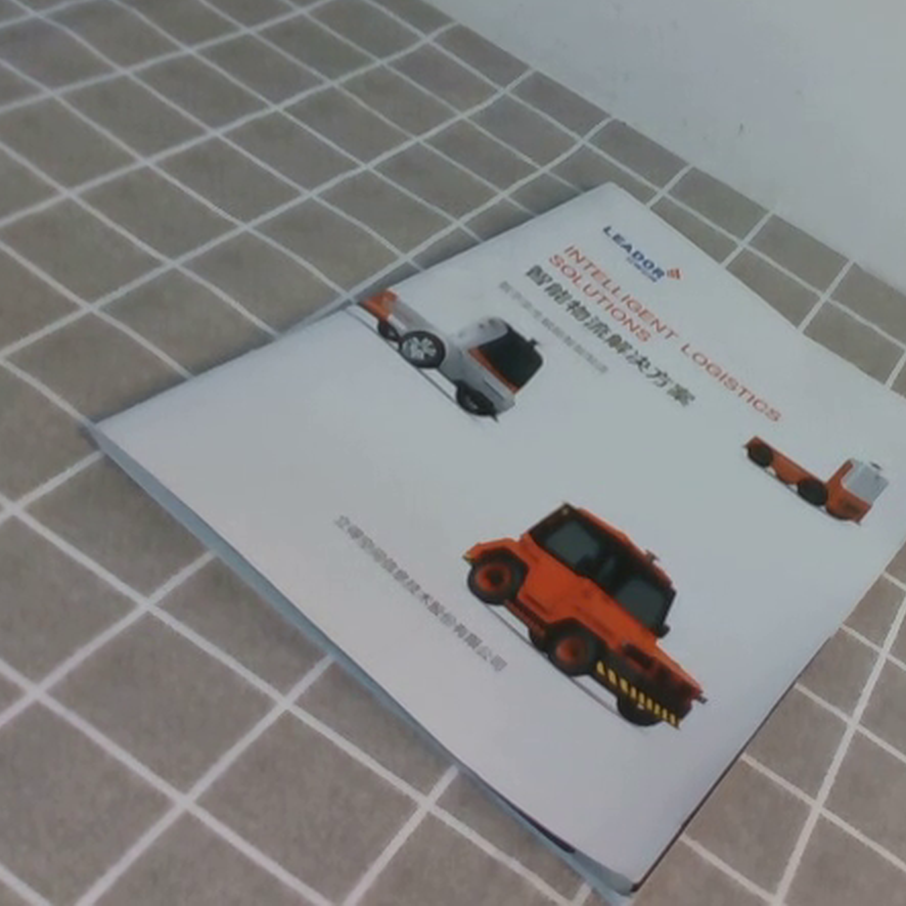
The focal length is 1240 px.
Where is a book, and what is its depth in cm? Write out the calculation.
Position in the image: (553, 485)
Edges: (338, 312), (801, 670)
Apparent span = √((801 - 338)² + (670 - 312)²) = 585 px
Actual span ≈ 20.4 cm
Distance from the camera = focal length × actual span / apparent span = 1240 × 20.4 / 585 = 43.2 cm
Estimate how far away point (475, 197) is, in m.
0.533
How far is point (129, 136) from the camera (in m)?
0.472
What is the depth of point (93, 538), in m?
0.350
